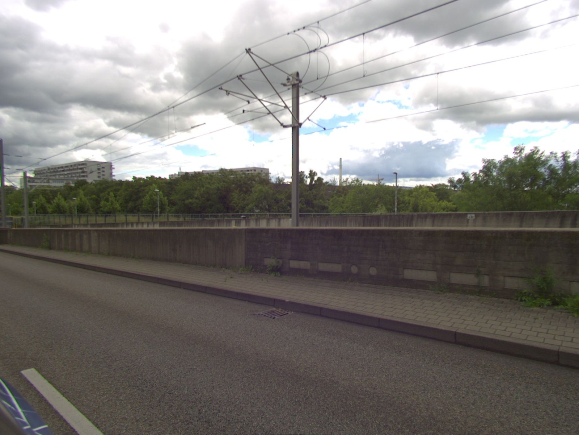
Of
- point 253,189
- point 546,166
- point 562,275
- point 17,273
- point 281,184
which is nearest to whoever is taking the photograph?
point 562,275

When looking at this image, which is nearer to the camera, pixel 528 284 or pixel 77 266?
pixel 528 284

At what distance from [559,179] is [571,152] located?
2.20 meters

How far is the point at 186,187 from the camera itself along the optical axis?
264 ft

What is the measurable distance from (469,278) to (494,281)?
0.36 metres

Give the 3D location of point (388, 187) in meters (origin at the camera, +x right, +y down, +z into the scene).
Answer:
(13.30, -3.94, 48.35)

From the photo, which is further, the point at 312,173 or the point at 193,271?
the point at 312,173

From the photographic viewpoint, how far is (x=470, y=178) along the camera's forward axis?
1021 inches

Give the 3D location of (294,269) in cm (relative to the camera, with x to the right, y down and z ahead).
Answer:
(11, 112, 801)

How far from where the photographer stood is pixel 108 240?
14241 millimetres

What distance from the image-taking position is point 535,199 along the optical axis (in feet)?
68.6

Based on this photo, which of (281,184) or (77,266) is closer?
(77,266)

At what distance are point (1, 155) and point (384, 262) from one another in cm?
2966

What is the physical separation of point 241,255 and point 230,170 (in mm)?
70660

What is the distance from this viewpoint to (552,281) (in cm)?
499

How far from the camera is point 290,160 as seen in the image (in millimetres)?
15024

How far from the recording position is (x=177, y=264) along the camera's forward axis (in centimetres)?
1109

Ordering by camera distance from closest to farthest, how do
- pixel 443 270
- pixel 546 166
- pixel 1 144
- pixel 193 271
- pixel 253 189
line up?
pixel 443 270 → pixel 193 271 → pixel 546 166 → pixel 1 144 → pixel 253 189

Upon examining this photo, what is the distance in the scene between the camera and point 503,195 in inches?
838

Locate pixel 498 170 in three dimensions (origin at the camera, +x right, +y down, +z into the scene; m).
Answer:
(14.54, -3.20, 24.84)

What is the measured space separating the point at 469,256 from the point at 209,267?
21.9ft

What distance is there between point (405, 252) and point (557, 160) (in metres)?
22.3

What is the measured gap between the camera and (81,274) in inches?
437
